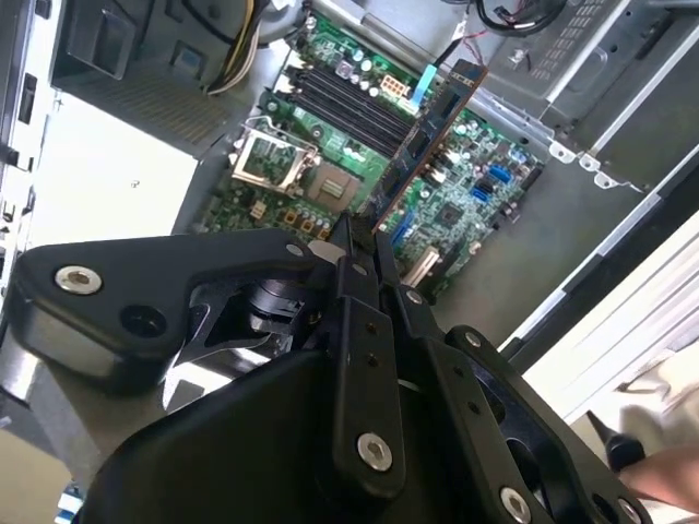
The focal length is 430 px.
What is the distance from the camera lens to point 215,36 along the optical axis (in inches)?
13.71

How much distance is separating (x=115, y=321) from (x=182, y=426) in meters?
0.019

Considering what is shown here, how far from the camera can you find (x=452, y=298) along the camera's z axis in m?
0.437

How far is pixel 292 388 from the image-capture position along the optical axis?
77 millimetres

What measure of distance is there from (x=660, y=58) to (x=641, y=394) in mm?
681

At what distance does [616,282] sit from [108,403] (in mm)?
287

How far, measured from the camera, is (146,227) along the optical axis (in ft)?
0.879

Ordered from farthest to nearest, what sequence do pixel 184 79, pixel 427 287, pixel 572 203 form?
pixel 427 287
pixel 184 79
pixel 572 203

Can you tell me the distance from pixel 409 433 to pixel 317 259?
57mm

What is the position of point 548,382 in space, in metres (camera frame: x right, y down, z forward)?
(0.256, 0.155, 0.547)

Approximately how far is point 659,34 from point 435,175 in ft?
0.663

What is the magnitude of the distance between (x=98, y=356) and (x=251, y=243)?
0.048 m

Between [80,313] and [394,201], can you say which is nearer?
[80,313]

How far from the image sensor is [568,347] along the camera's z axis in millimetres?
519

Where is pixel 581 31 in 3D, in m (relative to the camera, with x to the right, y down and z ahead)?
(0.132, -0.131, 0.243)

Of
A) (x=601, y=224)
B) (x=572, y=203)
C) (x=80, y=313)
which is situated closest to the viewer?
(x=80, y=313)

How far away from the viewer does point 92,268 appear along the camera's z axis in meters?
0.072

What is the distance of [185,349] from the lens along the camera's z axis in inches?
3.47

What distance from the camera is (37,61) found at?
0.212 m

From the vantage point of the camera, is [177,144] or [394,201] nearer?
[394,201]

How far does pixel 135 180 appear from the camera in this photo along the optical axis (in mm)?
252

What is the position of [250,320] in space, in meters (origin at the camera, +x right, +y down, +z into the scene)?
(-0.024, 0.014, 0.104)

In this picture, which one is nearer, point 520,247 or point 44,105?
point 44,105
